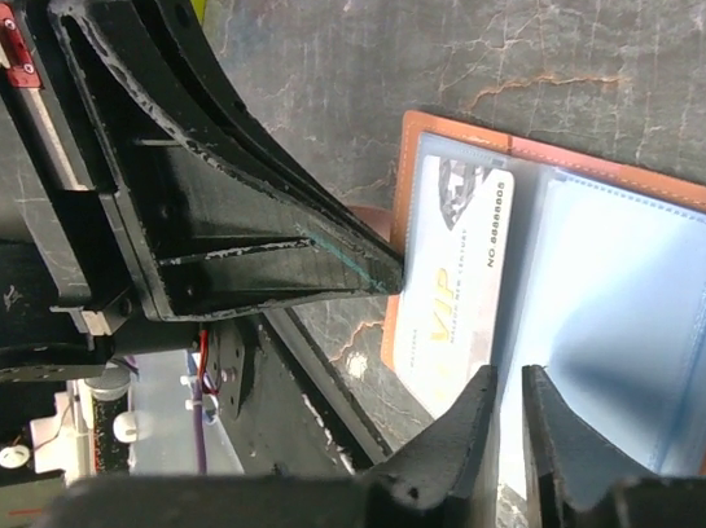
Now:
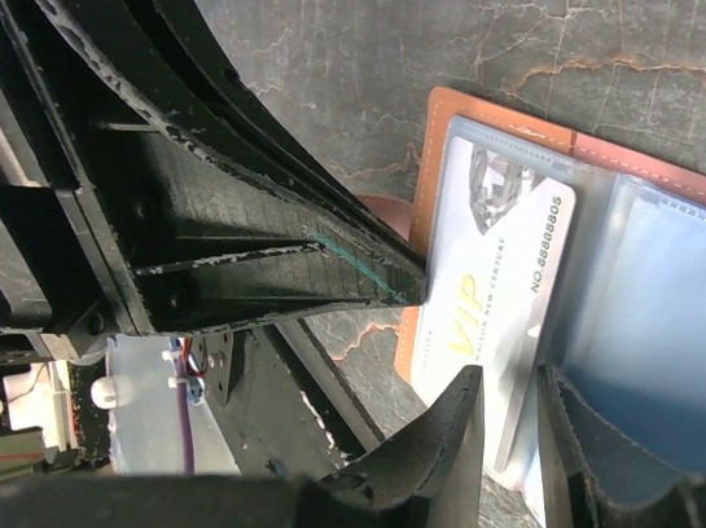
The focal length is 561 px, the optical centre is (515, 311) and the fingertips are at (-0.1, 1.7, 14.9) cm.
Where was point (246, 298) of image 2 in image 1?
[250, 289]
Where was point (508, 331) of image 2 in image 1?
[474, 312]
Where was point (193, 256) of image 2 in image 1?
[206, 250]
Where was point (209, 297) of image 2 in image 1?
[219, 288]
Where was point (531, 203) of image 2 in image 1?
[483, 193]
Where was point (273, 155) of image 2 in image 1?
[272, 167]
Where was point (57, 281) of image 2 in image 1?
[95, 273]
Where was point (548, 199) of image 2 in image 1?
[495, 186]
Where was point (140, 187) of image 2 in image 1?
[165, 193]
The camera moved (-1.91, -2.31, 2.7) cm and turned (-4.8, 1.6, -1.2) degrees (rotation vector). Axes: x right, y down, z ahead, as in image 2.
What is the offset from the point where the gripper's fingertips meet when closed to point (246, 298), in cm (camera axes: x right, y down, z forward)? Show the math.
In image 1: (250, 289)
Lens distortion: small
Without the rotation = (250, 289) rotated by (4.8, -1.6, 1.2) degrees = (230, 235)
Disparity in y = 235 − 298 = -63 px
Pixels from centre = 235 − 311 = -76 px
Depth = (focal length × move down − pixels from centre × move ahead) / disparity = (561 × (-2.31) − (-76) × 2.7) / (-63) = (-1295.91 − (-205.2)) / (-63) = -1090.71 / (-63) = 17.3 cm
Right of the camera = (x − centre x) × depth / focal length = (246 − 515) × 17.3 / 561 = -8.3 cm
Down from the camera = (y − centre y) × depth / focal length = (298 − 311) × 17.3 / 561 = -0.4 cm
From the fingertips = (right, down, depth) − fingertips = (-8.3, -0.4, 17.3) − (-0.1, 1.7, 14.9) = (-8.2, -2.1, 2.4) cm
Is that point where the fingertips would close? no
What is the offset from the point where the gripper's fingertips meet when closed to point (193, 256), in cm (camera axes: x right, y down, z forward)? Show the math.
In image 1: (206, 250)
Lens distortion: small
Without the rotation = (206, 250) rotated by (4.8, -1.6, 1.2) degrees = (183, 194)
Disparity in y = 194 − 256 = -62 px
Pixels from centre = 194 − 311 = -117 px
Depth = (focal length × move down − pixels from centre × move ahead) / disparity = (561 × (-2.31) − (-117) × 2.7) / (-62) = (-1295.91 − (-315.9)) / (-62) = -980.01 / (-62) = 15.8 cm
Right of the camera = (x − centre x) × depth / focal length = (193 − 515) × 15.8 / 561 = -9.1 cm
Down from the camera = (y − centre y) × depth / focal length = (256 − 311) × 15.8 / 561 = -1.5 cm
From the fingertips = (right, down, depth) − fingertips = (-9.1, -1.5, 15.8) − (-0.1, 1.7, 14.9) = (-9.0, -3.2, 0.9) cm
Is that point where the fingertips would close? no
